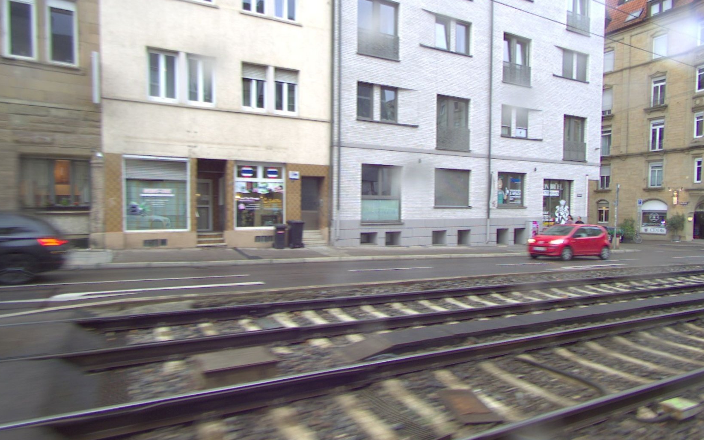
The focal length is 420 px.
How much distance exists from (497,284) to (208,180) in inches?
478

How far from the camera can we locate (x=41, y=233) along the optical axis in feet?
27.8

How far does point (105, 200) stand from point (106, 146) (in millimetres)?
1697

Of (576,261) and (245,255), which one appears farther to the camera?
(576,261)

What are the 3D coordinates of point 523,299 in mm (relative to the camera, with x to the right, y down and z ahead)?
(3538, 1584, 8904)

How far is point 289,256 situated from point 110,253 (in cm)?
536

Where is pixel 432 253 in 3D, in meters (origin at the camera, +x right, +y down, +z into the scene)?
(3.23, 1.30, 17.11)

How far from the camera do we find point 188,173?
48.6 ft

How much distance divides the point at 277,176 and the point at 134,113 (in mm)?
5508

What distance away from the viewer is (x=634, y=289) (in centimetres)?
950

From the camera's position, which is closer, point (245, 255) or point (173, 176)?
point (245, 255)

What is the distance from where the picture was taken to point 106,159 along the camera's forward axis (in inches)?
530

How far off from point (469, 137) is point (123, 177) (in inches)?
620

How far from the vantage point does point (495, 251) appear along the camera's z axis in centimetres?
1893

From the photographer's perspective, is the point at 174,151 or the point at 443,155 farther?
the point at 443,155

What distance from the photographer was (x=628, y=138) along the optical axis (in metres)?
39.1

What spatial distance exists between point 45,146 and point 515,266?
14891mm

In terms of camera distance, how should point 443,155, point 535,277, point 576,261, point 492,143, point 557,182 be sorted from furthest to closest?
point 557,182 > point 492,143 > point 443,155 > point 576,261 > point 535,277

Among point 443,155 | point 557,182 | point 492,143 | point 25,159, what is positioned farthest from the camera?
point 557,182

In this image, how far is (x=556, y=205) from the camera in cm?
2534

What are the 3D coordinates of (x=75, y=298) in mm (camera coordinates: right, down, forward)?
(-4656, 1269, 6866)

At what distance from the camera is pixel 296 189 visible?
55.4ft

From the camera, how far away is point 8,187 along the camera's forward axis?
40.4ft
